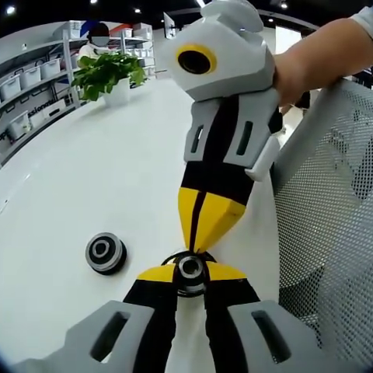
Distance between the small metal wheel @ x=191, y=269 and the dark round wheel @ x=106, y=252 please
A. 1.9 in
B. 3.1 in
B. 3.1 in
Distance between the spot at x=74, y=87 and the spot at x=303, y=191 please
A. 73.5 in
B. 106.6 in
B. 106.6 in
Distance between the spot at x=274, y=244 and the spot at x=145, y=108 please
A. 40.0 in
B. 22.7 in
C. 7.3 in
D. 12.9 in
B. 22.7 in
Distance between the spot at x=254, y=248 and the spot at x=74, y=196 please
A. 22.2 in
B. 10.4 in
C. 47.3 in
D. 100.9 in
B. 10.4 in
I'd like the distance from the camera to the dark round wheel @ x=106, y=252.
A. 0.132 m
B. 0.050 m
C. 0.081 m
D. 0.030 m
A. 0.132 m
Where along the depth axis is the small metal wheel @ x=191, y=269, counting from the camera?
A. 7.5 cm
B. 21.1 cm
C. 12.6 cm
C. 12.6 cm
